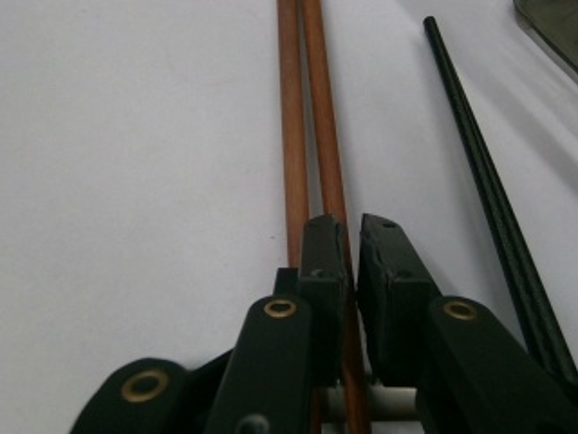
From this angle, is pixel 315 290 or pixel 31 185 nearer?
pixel 315 290

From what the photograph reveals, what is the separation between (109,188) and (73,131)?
29mm

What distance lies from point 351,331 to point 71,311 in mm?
88

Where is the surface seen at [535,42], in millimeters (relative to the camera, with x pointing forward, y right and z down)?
(139, 91, -64)

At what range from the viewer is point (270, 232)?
125 millimetres

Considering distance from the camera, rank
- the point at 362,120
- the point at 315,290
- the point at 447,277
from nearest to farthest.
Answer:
the point at 315,290 → the point at 447,277 → the point at 362,120

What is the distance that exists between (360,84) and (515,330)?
0.311 feet

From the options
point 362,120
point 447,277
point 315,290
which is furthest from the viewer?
point 362,120

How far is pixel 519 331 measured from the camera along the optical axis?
0.355 ft

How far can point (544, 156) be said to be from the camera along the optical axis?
0.12 metres

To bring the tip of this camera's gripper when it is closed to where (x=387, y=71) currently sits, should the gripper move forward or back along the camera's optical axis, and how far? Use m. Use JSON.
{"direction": "forward", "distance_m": 0.029}

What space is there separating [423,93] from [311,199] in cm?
5.9

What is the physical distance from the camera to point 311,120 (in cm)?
13.6

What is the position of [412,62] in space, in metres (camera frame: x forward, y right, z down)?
(0.141, 0.045, -0.057)

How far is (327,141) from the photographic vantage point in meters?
0.11

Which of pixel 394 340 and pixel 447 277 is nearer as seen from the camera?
pixel 394 340

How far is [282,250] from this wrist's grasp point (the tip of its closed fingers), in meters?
0.02

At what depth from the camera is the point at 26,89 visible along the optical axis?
0.15 meters

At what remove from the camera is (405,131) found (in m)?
0.13

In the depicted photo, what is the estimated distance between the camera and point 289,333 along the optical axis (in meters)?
0.06

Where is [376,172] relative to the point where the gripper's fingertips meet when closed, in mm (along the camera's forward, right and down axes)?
(17, 15, -21)

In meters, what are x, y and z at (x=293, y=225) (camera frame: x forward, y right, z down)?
(0.102, 0.001, 0.002)

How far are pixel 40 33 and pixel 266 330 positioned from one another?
0.549 feet

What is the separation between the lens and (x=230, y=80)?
146 millimetres

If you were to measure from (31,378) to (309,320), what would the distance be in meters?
0.10

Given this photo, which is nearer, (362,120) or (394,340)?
(394,340)

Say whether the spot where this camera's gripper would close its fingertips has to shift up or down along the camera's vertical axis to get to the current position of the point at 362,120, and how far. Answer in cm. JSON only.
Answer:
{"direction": "up", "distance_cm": 4.0}
